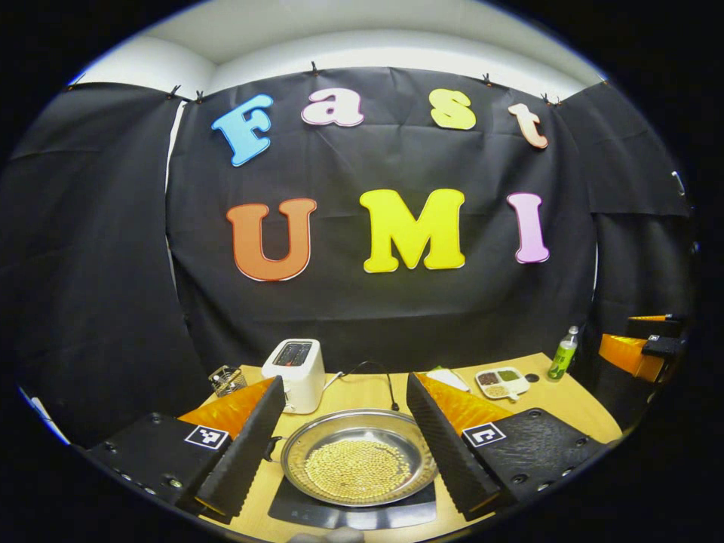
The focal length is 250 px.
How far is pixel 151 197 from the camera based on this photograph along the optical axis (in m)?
0.564

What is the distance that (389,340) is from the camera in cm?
77.9

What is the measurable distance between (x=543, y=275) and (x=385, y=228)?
0.643 metres

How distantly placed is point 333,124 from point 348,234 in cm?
46.1

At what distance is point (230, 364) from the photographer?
77.9 cm

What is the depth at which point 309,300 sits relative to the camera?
76.1 centimetres

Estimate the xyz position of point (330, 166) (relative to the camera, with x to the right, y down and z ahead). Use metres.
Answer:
(-0.099, -0.393, 0.719)

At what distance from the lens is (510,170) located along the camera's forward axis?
70.2cm

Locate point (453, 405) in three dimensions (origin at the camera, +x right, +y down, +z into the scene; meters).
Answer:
(0.047, 0.076, 0.098)

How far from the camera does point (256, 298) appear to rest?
0.749 meters

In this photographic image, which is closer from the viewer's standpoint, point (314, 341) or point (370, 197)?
point (314, 341)

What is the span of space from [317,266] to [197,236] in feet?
1.530

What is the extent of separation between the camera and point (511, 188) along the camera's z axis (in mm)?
717

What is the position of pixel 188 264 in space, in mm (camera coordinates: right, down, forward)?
(-625, -33, 712)

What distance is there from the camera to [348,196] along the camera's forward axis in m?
0.735

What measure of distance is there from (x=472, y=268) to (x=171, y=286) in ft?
3.460

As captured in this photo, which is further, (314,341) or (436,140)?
(436,140)

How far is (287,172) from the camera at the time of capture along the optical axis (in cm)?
71.5

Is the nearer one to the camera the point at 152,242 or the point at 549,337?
the point at 152,242

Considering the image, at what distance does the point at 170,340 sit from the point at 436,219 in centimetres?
103.3

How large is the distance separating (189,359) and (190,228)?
558 mm
